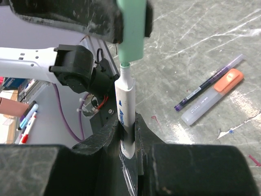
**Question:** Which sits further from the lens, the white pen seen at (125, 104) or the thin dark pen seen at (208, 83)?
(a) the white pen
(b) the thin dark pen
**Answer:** b

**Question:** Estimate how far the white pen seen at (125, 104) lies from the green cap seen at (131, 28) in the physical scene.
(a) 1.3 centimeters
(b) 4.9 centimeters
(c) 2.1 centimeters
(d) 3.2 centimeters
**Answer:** b

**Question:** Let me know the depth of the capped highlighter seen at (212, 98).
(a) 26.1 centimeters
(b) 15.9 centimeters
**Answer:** a

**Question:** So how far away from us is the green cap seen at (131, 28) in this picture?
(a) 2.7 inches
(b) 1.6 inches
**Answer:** a

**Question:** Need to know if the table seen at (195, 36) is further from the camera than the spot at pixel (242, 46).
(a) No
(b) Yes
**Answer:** b

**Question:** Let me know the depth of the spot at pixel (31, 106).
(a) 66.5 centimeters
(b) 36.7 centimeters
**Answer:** a

